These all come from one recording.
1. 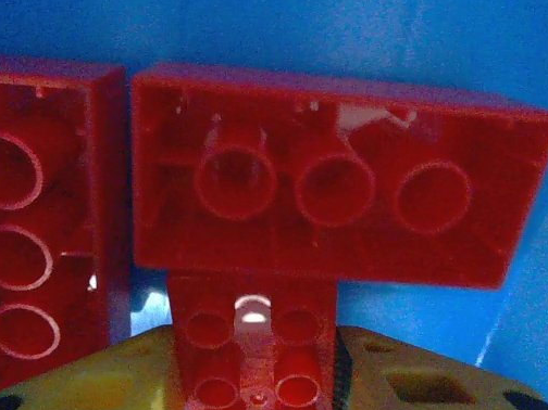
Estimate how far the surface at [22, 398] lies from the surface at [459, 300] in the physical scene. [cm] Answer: 9.7 centimeters
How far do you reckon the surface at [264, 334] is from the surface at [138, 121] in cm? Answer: 4.6 centimeters
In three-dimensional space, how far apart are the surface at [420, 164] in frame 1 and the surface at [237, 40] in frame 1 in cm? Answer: 4.1 centimeters
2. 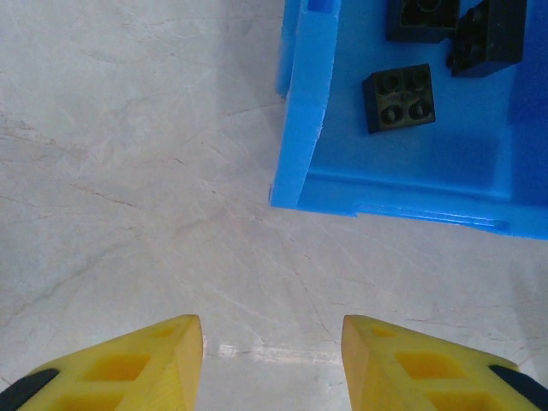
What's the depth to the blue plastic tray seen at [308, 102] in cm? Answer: 9.6 centimeters
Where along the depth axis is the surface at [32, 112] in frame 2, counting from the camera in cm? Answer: 19.8 centimeters
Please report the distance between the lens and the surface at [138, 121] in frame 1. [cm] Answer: 6.3 centimeters
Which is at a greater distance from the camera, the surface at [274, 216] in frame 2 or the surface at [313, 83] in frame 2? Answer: The surface at [274, 216] in frame 2
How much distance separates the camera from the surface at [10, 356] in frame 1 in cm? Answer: 8.7 centimeters
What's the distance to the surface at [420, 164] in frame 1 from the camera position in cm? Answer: 6.9 centimeters
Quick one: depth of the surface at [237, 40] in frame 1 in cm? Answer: 8.1 centimeters
